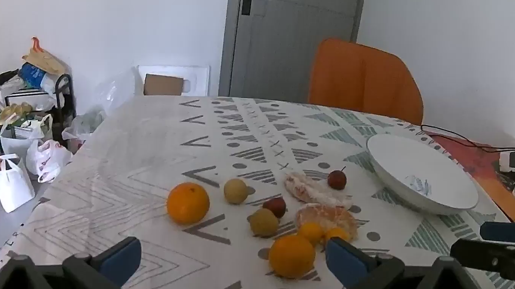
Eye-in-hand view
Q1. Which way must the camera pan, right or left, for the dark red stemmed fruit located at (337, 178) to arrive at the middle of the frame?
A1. right

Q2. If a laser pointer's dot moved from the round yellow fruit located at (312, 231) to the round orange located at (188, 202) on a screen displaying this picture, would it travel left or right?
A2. left

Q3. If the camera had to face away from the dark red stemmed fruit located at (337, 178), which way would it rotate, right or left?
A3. left

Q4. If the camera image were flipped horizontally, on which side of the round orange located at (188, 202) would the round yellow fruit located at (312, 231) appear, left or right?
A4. left

